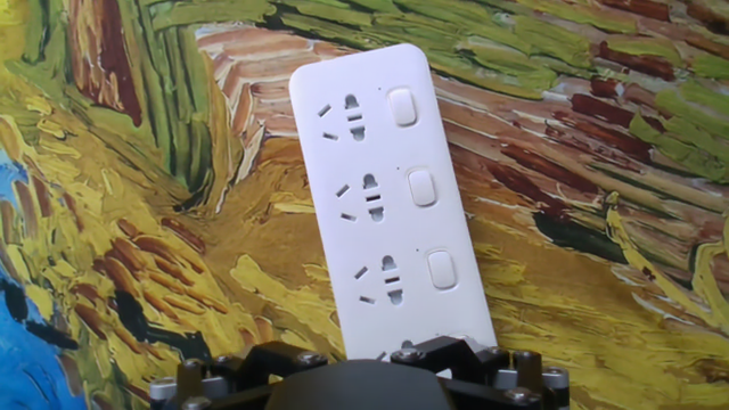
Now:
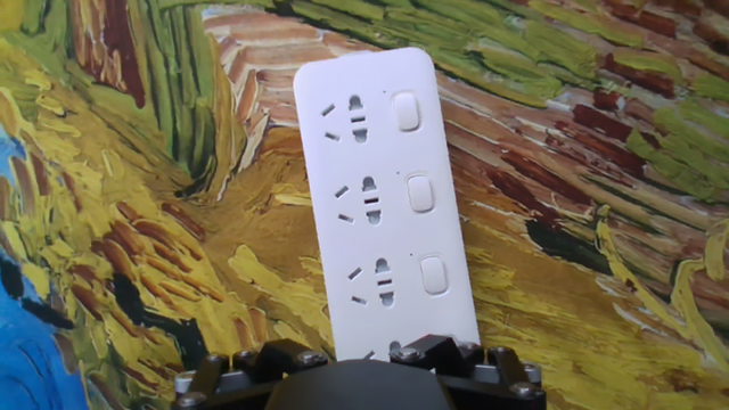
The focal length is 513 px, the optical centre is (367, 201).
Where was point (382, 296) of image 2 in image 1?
[390, 295]
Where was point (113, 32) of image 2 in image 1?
[109, 55]
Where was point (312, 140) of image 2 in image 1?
[310, 142]
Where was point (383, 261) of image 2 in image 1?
[389, 258]
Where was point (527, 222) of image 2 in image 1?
[535, 214]
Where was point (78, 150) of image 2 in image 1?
[78, 171]
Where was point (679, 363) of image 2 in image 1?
[708, 352]
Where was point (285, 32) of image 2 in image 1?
[276, 45]
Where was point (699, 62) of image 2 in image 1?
[698, 43]
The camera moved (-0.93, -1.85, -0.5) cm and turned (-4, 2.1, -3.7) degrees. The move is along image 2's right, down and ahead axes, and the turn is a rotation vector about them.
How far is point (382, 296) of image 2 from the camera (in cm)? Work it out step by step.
Match in image 1: (390, 295)
Lens distortion: small
Corrected for the turn = (390, 295) rotated by (4, -2.1, 3.7) degrees = (366, 259)
Shift in y = 259 - 296 = -37 px
Pixels from centre = 259 - 201 = 58 px
Depth = (focal length × move down - pixels from centre × move ahead) / shift = (513 × (-1.85) - 58 × (-0.5)) / (-37) = (-949.05 - (-29)) / (-37) = -920.05 / (-37) = 24.9 cm
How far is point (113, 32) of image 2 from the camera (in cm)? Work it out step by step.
Match in image 1: (109, 55)
Lens distortion: small
Corrected for the turn = (109, 55) rotated by (4, -2.1, 3.7) degrees = (90, -6)
Shift in y = -6 - 32 = -38 px
Pixels from centre = -6 - 201 = -207 px
Depth = (focal length × move down - pixels from centre × move ahead) / shift = (513 × (-1.85) - (-207) × (-0.5)) / (-38) = (-949.05 - 103.5) / (-38) = -1052.55 / (-38) = 27.7 cm
